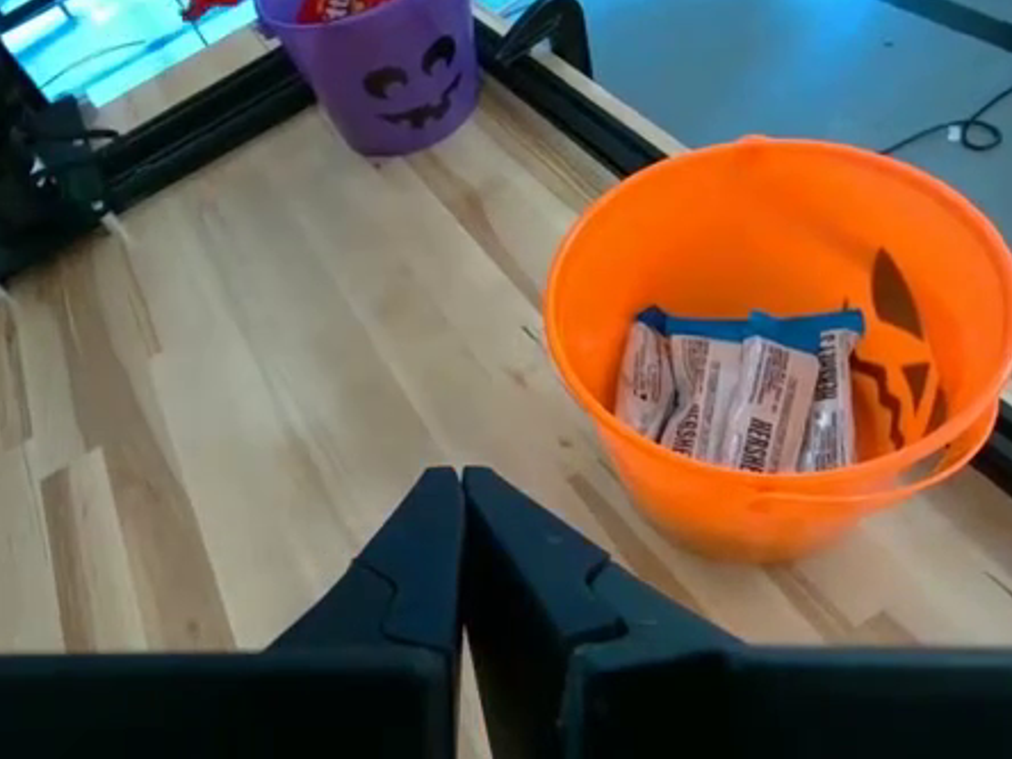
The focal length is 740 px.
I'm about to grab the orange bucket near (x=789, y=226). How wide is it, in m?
Roughly 0.142 m.
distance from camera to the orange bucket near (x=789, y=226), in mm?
Roughly 303 mm.
